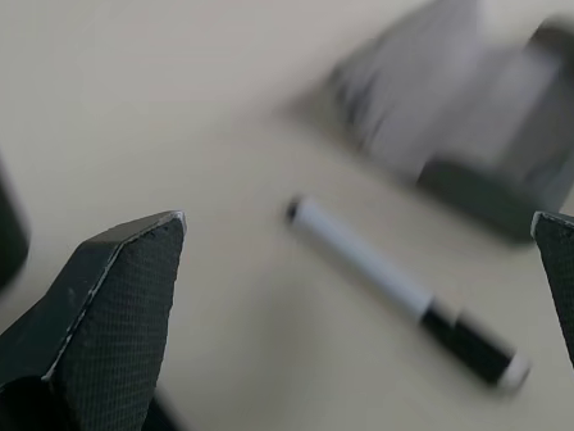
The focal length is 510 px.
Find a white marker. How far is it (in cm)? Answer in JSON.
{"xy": [493, 361], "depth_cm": 17.3}
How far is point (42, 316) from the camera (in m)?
0.06
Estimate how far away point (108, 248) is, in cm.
7.4
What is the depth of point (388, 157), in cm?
24.1
